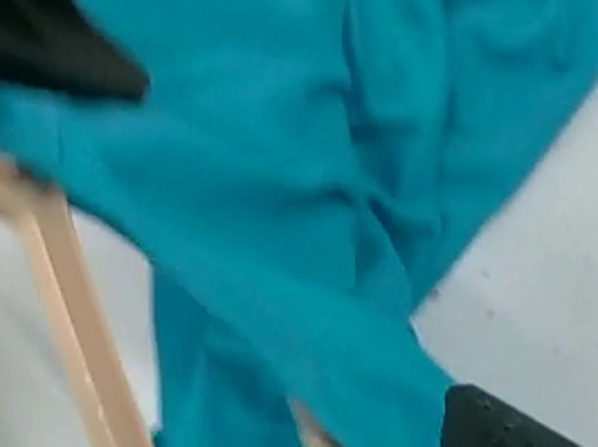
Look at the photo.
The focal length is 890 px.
[request] Let me know the depth of the t-shirt near <302, 176>. I need it in cm.
[reply] Around 33.9cm
[request] What's the spatial distance between the t-shirt near <302, 176> and point <207, 358> in cm?
[reply] Around 8.2cm
[request] Tell me how far into the scene point <207, 358> sits, measured from the camera. I need it in cm.
[reply] Around 35.3cm
[request] Distance from camera: which is greater, point <293, 434> or point <538, 81>?
[reply] Point <538, 81>
[request] Which would the camera see as farther away: point <432, 272> or point <86, 367>?
[reply] Point <432, 272>
